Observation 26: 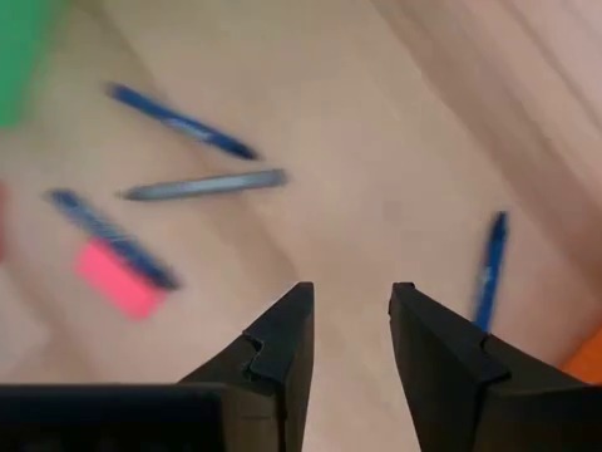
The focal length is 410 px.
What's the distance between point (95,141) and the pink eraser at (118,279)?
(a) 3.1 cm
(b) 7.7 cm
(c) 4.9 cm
(b) 7.7 cm
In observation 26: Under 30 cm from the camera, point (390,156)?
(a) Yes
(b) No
(a) Yes
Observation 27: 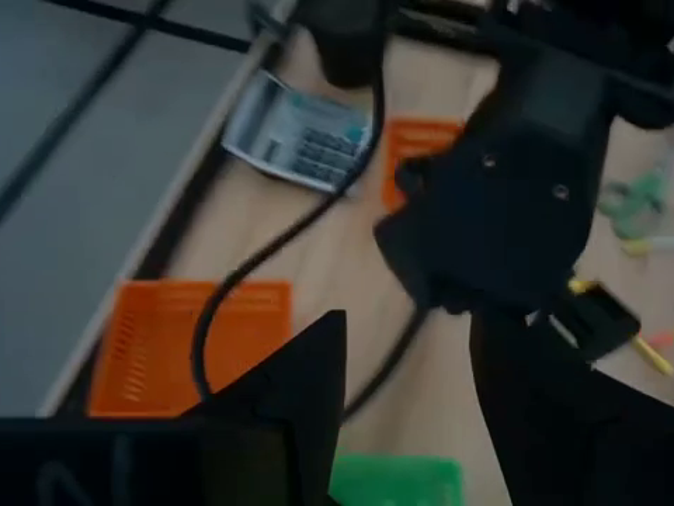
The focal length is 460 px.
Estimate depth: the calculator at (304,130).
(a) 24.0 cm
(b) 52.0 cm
(b) 52.0 cm
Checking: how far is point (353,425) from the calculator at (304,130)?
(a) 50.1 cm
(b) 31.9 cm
(b) 31.9 cm
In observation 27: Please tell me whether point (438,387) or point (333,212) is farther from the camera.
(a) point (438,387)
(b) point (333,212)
(b) point (333,212)
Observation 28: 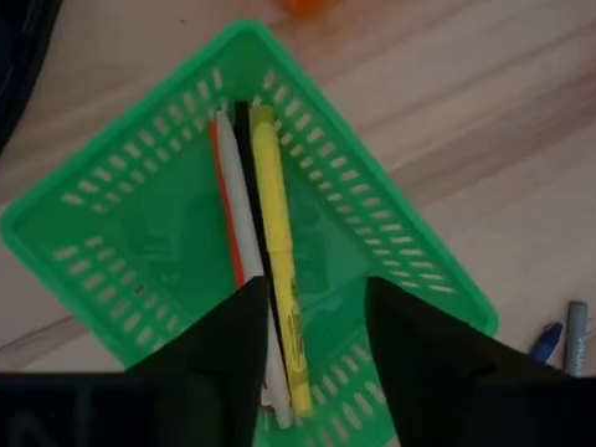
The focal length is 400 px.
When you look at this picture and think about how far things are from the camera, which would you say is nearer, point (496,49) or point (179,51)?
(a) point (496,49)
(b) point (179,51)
(b) point (179,51)
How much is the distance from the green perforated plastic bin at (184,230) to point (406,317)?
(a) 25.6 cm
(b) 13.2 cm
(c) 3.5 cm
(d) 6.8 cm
(b) 13.2 cm
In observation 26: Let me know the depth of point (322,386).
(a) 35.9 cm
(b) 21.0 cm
(b) 21.0 cm
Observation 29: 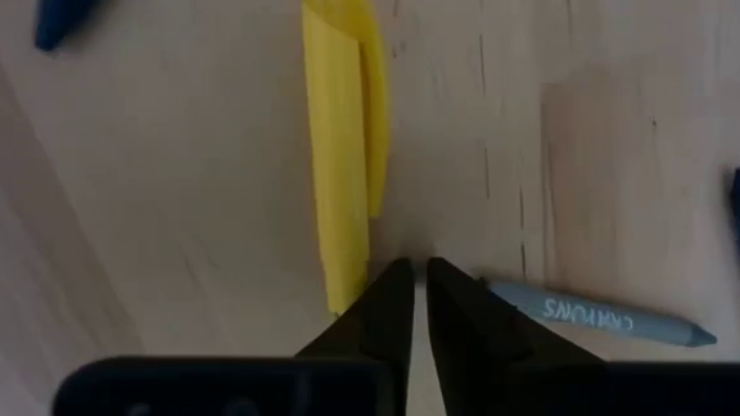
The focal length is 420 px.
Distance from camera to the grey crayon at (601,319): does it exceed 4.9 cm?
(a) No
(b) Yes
(b) Yes
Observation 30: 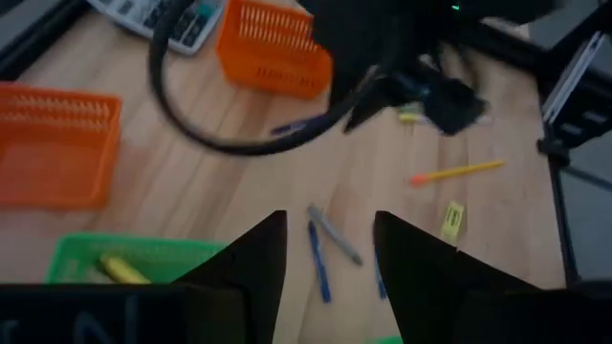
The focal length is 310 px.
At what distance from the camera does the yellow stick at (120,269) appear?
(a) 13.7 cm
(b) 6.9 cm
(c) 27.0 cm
(c) 27.0 cm
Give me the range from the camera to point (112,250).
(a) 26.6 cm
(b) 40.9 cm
(a) 26.6 cm
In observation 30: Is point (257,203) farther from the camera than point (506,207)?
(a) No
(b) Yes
(a) No
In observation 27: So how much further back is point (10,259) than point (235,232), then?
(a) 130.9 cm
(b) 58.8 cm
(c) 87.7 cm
(c) 87.7 cm
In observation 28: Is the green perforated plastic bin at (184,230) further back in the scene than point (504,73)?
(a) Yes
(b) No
(b) No
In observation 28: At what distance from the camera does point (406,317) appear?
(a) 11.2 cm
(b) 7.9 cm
(b) 7.9 cm
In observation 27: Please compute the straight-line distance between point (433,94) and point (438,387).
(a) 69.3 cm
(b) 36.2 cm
(b) 36.2 cm
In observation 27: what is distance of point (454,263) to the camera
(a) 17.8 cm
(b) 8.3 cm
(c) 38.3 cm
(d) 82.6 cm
(a) 17.8 cm
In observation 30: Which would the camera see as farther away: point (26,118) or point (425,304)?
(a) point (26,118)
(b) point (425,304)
(a) point (26,118)
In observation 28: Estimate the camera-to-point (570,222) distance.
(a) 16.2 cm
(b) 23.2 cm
(b) 23.2 cm
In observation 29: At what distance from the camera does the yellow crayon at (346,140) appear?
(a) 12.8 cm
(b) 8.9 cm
(b) 8.9 cm
